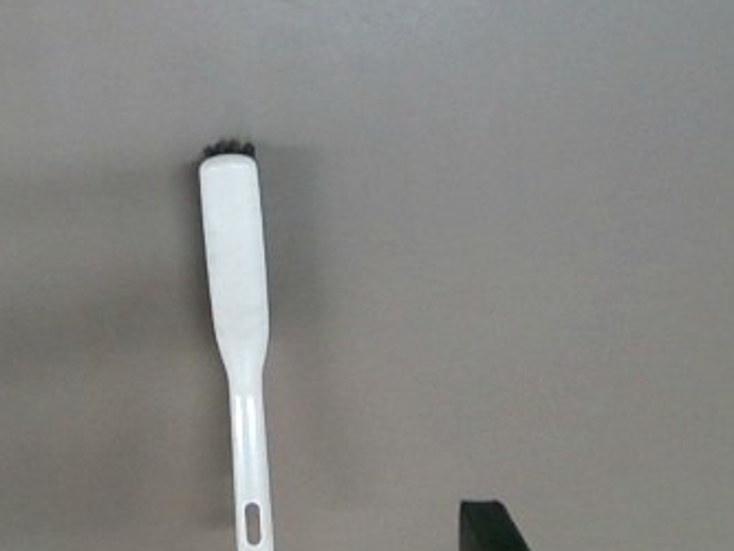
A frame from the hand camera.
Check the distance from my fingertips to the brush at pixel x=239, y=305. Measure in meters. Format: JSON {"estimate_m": 0.422}
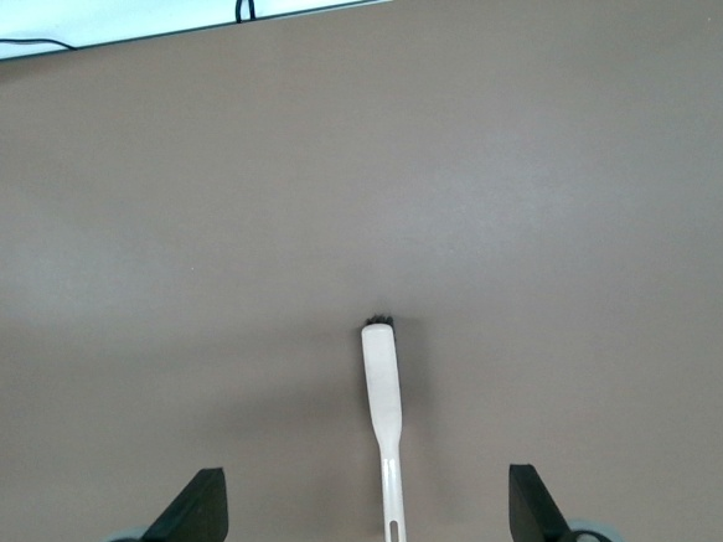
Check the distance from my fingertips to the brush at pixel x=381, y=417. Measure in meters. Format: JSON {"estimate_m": 0.440}
